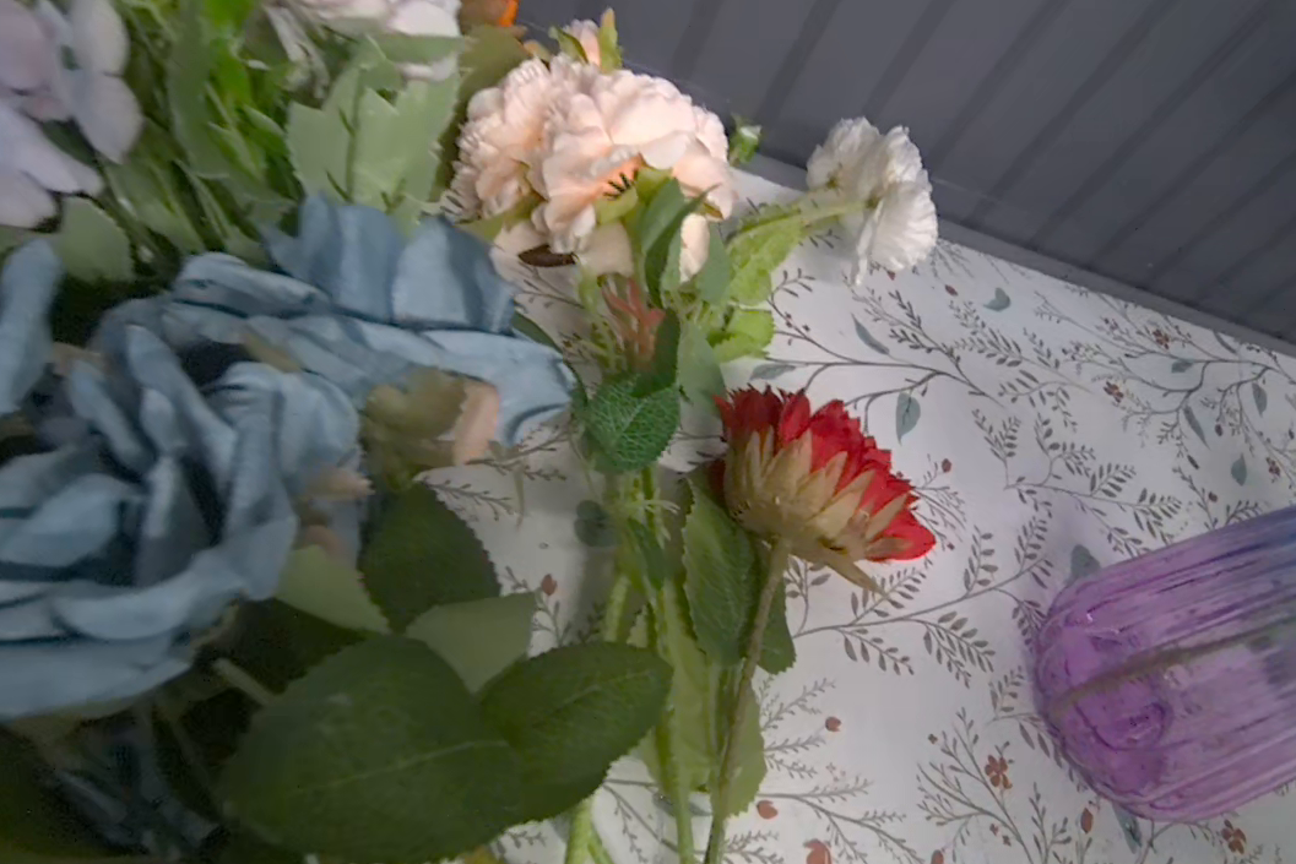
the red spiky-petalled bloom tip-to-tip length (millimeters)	84
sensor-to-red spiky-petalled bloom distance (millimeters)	294
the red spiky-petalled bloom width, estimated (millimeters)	55
